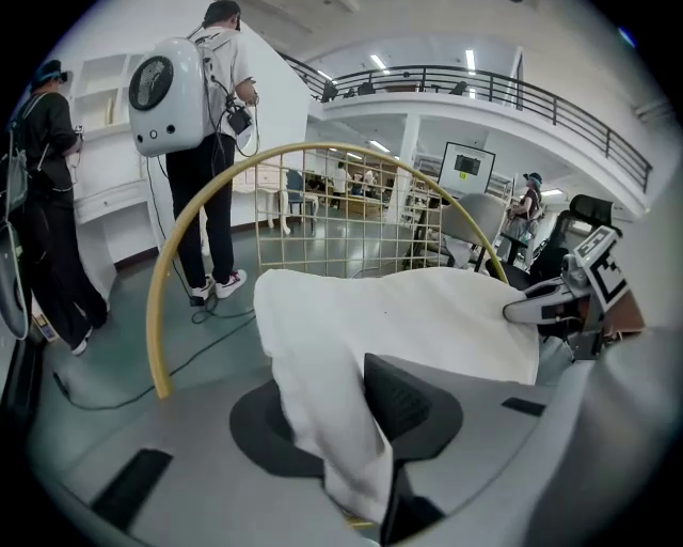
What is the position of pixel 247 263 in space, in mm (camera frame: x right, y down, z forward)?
(-798, -96, 1212)

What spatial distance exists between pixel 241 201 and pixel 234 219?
235mm

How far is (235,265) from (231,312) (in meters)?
0.550

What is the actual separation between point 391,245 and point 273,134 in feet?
6.834

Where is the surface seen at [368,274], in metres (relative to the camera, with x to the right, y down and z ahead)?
(0.210, -0.008, 1.348)

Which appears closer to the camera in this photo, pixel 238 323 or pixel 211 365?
pixel 211 365

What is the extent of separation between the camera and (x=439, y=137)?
9.765ft

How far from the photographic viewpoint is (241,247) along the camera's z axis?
4.728 ft

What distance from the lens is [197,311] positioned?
718 mm

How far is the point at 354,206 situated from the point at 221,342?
3.739 meters

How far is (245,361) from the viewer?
57.3 cm

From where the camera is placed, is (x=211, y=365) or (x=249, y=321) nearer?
(x=211, y=365)

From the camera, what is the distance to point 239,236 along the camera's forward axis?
65.33 inches

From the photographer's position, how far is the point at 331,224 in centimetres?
253.4

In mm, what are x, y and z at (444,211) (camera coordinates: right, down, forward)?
(550, -351, 766)

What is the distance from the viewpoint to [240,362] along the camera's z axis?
0.563m

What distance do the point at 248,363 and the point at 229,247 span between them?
648mm

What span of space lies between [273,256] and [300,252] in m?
0.268

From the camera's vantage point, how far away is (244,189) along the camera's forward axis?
1.289m

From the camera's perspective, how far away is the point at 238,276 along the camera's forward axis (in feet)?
3.295
